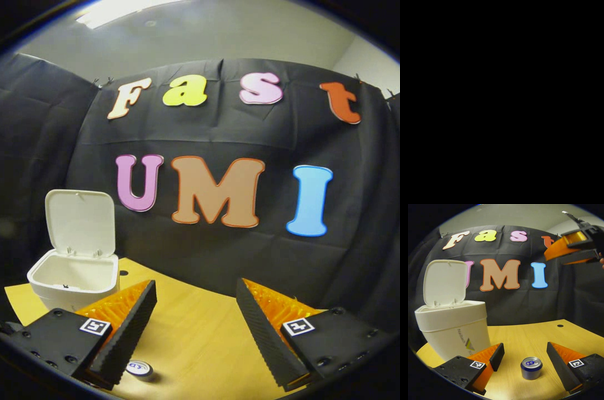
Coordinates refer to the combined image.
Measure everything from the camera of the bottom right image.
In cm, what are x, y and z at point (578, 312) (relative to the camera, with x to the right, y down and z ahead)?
(66.1, 11.2, 57.7)

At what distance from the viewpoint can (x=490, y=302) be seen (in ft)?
2.265

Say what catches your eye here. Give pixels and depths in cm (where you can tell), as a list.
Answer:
- wooden desktop (525, 337): 46.5 cm
- garbage bin (453, 328)

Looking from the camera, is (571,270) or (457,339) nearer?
(457,339)

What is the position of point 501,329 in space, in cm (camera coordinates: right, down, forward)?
(-4.1, 22.6, 59.8)

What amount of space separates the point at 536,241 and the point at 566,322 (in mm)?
940

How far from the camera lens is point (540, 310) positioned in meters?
0.710

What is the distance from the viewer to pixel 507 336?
49.0cm

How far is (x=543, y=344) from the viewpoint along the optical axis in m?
0.363

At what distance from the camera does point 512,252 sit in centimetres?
64.0

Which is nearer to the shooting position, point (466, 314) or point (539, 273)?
point (466, 314)

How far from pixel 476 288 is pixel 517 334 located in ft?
1.616

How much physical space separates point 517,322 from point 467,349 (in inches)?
22.89

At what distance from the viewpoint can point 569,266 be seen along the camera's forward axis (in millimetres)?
649

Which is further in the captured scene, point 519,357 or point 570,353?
point 519,357

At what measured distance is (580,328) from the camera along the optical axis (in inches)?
17.06

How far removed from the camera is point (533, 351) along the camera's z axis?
32.5 cm

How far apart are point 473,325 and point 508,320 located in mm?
545
